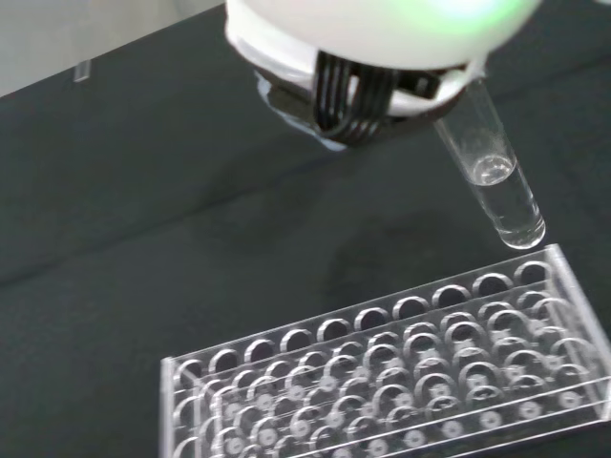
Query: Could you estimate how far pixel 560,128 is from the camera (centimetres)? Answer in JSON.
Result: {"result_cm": 46.7}
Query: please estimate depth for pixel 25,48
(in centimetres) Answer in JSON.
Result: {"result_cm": 78.3}
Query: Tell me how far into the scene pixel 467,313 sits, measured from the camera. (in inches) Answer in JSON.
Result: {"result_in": 15.7}
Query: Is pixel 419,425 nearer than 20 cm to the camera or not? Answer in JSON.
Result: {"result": false}
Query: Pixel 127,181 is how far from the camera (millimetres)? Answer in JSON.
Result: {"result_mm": 596}
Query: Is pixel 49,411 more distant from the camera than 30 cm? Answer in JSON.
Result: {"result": true}
